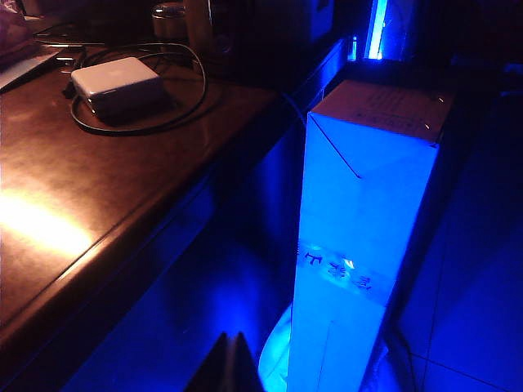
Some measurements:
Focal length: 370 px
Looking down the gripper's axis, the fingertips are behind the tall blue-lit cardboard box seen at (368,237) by 9.5in.
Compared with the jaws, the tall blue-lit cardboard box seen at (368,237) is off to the right.
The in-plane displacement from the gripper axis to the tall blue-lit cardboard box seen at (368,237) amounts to 4.3in right and 6.1in down.
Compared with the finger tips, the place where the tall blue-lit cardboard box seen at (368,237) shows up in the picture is higher.
